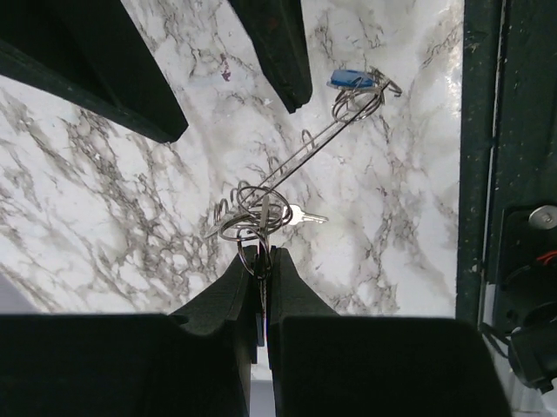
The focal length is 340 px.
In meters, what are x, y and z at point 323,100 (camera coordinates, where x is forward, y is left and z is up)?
(0.325, -0.040, 0.107)

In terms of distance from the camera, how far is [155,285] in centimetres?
52.2

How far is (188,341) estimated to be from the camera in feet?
0.140

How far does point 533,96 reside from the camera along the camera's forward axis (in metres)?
0.293

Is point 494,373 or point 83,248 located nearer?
point 494,373

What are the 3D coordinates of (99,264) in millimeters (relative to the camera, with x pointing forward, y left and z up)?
(519, 279, -80)

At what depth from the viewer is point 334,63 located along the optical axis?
30.5 cm

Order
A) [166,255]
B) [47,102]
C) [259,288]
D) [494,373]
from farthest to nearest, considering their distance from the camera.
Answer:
[166,255] → [47,102] → [259,288] → [494,373]

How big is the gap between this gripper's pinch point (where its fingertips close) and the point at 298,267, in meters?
0.306

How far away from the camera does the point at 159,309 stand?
55.6 centimetres

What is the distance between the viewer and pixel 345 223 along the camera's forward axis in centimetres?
39.8

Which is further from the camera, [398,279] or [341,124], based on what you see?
[398,279]

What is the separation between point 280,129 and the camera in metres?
0.348

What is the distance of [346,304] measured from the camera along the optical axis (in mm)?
472

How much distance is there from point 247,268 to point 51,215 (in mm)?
482

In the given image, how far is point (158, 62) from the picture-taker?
1.091 ft

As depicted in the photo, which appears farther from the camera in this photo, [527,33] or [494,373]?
[527,33]

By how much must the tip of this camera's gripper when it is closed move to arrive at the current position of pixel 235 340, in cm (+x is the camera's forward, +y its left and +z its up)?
(-8.3, 0.2, -0.6)

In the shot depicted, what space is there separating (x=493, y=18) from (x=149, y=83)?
0.949 feet

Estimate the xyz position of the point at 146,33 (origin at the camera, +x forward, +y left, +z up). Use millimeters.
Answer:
(319, 127, 169)

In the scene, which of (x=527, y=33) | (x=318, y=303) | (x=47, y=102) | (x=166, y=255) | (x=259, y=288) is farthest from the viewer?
(x=166, y=255)

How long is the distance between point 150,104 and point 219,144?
263mm

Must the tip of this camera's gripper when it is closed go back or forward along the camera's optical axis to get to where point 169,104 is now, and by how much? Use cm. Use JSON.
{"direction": "back", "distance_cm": 2.8}

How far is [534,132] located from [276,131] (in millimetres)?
241

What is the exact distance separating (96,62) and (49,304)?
0.667 metres

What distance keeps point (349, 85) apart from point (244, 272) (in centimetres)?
25.6

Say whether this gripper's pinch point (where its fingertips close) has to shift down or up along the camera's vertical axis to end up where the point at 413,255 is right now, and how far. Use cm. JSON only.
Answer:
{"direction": "down", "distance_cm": 3.3}
